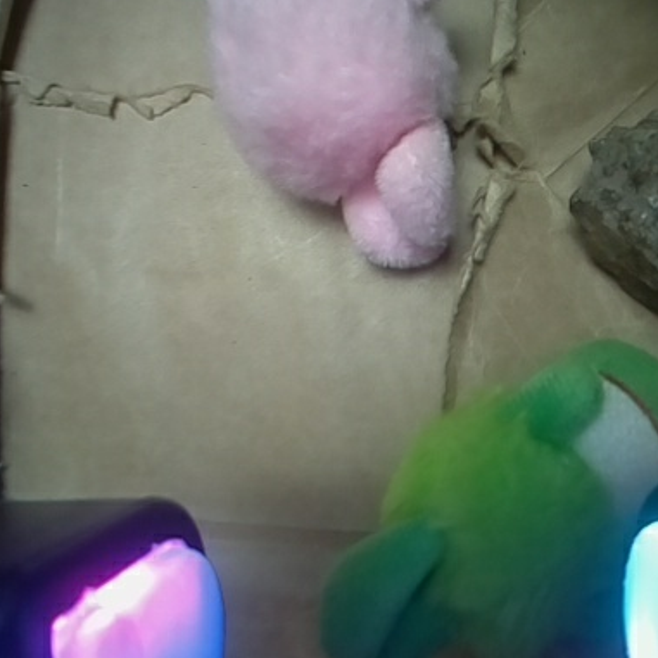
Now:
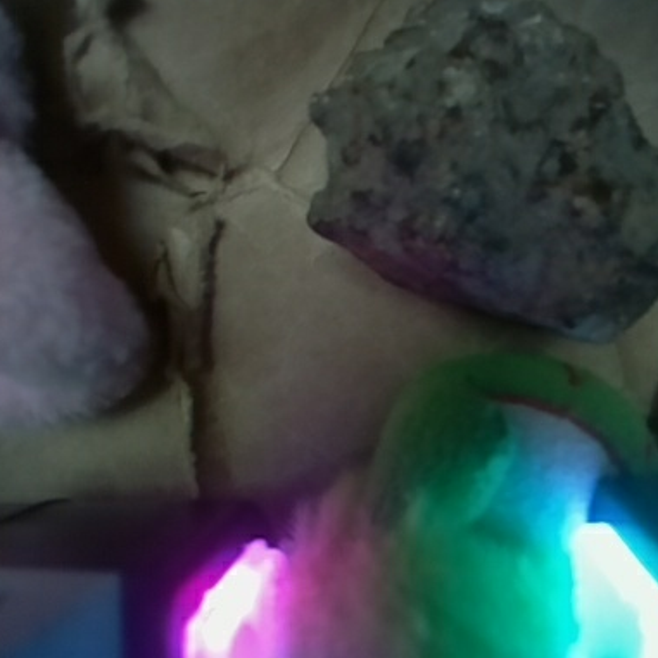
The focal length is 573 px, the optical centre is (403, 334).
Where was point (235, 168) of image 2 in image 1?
[527, 166]
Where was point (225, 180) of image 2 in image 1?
[520, 170]
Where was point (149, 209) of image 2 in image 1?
[475, 175]
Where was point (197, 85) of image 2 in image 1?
[524, 119]
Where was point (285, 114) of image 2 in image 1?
[563, 148]
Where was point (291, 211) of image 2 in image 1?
[547, 200]
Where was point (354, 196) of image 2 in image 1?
[604, 191]
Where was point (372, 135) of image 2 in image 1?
[624, 163]
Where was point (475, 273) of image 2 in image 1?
[654, 247]
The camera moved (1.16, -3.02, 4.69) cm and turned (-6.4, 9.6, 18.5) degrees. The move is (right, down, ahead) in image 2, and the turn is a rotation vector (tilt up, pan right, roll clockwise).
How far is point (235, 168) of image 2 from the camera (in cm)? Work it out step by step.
In image 1: (527, 166)
Lens distortion: small
With the camera's turn undone = (527, 166) rotated by (6.4, -9.6, -18.5) degrees = (362, 81)
Disparity in x = 362 - 235 = 127 px
Pixels from centre = 362 - 403 = -41 px
Depth = (focal length * move right - pixels from centre * move ahead) / disparity = (573 * 1.16 - (-41) * 4.69) / 127 = (664.68 - (-192.29)) / 127 = 856.97 / 127 = 6.7 cm
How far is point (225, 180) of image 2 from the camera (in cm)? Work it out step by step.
In image 1: (520, 170)
Lens distortion: small
With the camera's turn undone = (520, 170) rotated by (6.4, -9.6, -18.5) degrees = (357, 87)
Disparity in x = 357 - 225 = 132 px
Pixels from centre = 357 - 403 = -46 px
Depth = (focal length * move right - pixels from centre * move ahead) / disparity = (573 * 1.16 - (-46) * 4.69) / 132 = (664.68 - (-215.74)) / 132 = 880.42 / 132 = 6.7 cm
